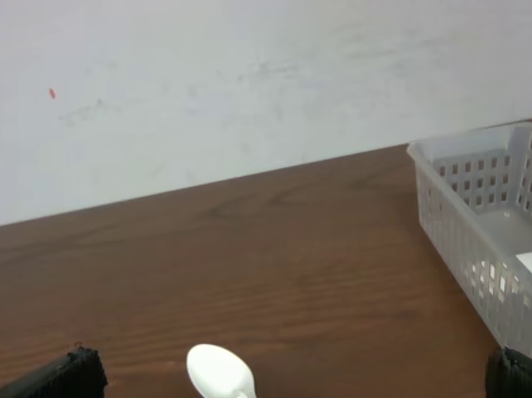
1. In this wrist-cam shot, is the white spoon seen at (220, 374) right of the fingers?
No.
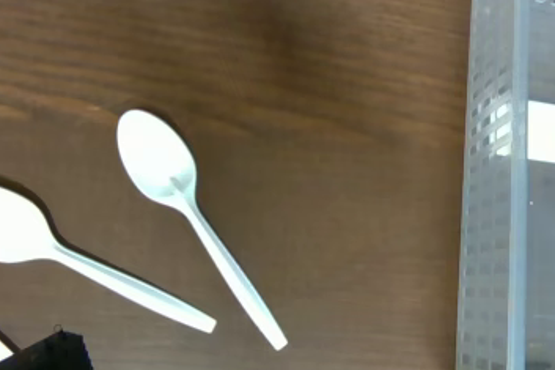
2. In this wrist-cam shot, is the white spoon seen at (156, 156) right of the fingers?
No.
